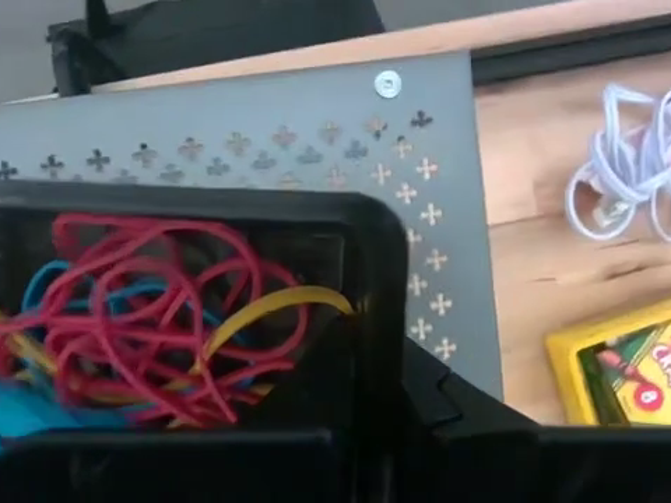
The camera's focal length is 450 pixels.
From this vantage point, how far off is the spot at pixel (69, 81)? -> 272 mm
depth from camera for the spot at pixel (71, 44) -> 283 mm
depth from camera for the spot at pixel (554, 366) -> 323 mm
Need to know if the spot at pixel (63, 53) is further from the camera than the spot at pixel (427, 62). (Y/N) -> Y
